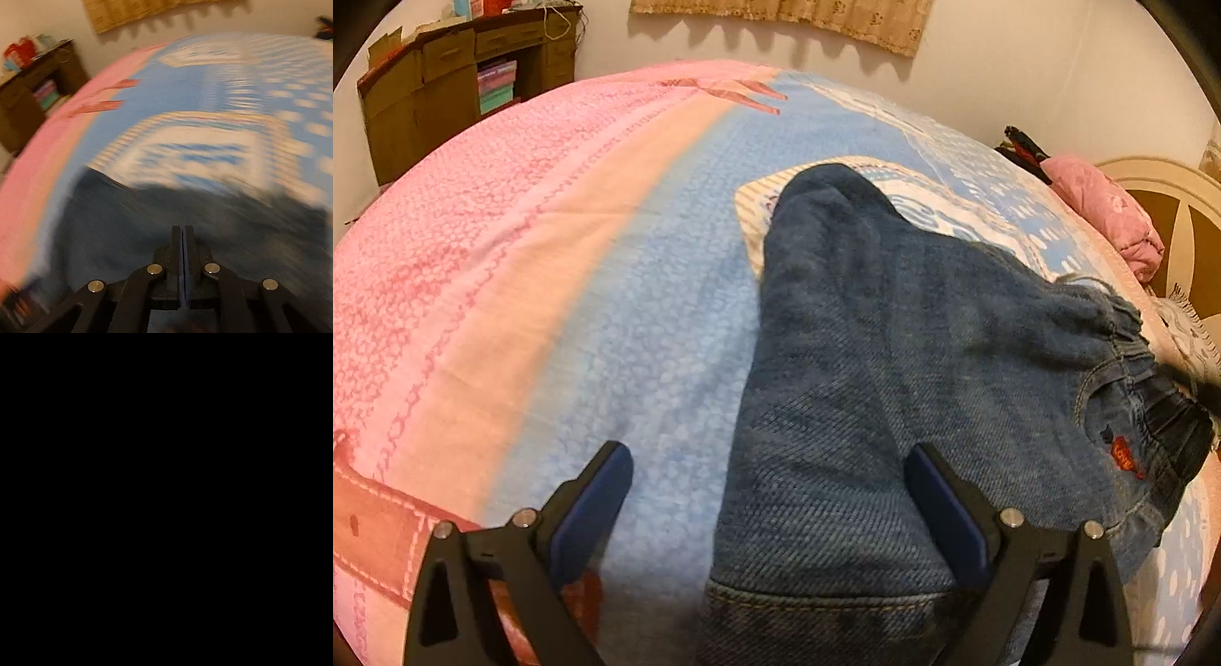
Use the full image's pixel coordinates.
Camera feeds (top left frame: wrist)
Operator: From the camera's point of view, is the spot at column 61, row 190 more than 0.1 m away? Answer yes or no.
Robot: yes
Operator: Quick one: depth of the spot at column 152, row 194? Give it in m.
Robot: 0.258 m
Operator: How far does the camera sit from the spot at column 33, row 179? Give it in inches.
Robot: 14.5 in
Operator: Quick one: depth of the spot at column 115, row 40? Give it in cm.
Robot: 166.0 cm
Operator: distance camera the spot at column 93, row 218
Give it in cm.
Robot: 25.2 cm
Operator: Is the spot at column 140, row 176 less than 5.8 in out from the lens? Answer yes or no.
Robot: no
